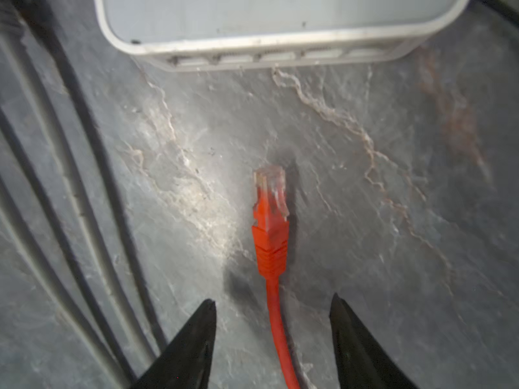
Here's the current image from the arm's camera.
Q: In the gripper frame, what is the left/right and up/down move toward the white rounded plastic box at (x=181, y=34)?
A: 3 cm left, then 10 cm up
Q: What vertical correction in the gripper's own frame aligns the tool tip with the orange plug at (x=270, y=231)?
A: 4 cm up
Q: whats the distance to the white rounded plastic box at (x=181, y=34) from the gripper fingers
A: 10 cm
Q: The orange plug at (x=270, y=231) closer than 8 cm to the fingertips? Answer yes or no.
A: Yes
